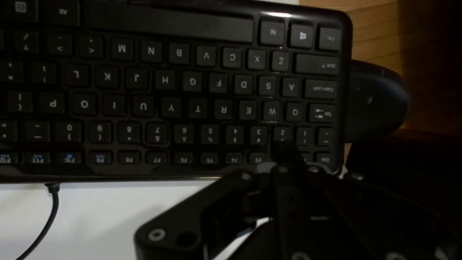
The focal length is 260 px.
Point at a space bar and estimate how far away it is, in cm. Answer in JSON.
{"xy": [127, 18], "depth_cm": 17.7}
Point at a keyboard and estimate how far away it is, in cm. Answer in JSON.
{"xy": [156, 89], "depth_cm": 18.6}
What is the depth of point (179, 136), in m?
0.193
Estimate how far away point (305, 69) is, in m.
0.205
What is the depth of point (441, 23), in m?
1.058
